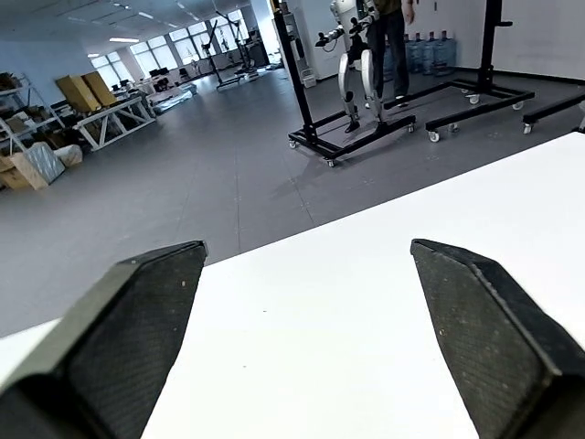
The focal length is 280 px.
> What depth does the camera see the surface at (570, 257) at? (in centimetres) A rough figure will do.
roughly 28 cm
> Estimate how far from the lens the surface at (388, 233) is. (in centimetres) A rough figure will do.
roughly 38 cm
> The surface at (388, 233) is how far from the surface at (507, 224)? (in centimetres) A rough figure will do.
roughly 14 cm
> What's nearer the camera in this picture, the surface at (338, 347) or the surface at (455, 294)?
the surface at (455, 294)
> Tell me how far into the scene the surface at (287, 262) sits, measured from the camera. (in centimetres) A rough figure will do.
roughly 39 cm
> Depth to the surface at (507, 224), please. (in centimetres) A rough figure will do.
roughly 33 cm
